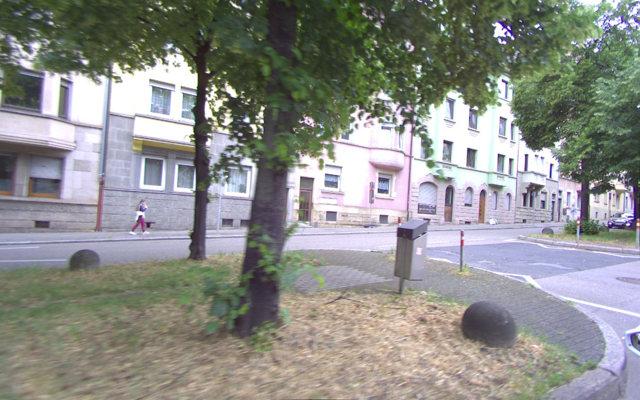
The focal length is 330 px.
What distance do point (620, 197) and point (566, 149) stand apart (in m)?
52.1

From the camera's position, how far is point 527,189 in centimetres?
3363

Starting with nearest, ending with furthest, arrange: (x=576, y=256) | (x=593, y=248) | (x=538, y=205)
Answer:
1. (x=576, y=256)
2. (x=593, y=248)
3. (x=538, y=205)

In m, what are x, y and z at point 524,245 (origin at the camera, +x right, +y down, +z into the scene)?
(7.27, 1.48, 11.81)

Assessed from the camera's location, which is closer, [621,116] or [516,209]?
[621,116]

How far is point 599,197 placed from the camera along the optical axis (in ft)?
151

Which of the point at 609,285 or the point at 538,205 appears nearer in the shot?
the point at 609,285

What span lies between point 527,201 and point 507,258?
29796 mm

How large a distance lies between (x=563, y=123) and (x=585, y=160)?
2129 mm

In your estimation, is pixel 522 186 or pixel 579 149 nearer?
pixel 579 149

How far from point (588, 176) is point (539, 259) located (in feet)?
32.6

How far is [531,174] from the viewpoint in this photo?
105 ft

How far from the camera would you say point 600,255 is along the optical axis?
9775 millimetres

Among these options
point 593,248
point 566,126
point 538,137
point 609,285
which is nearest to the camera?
point 609,285

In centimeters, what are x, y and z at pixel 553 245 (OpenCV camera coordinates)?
(844, 151, 1197)

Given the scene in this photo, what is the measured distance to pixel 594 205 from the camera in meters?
44.9

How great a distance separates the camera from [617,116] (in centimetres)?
1380

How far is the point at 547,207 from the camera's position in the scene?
36034mm

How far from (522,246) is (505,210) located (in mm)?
22010

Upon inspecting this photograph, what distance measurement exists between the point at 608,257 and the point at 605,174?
6668 mm

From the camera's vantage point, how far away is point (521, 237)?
14653 mm

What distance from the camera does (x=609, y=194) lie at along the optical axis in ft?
162

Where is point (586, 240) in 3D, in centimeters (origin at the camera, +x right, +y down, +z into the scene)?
(1007, 141, 1251)
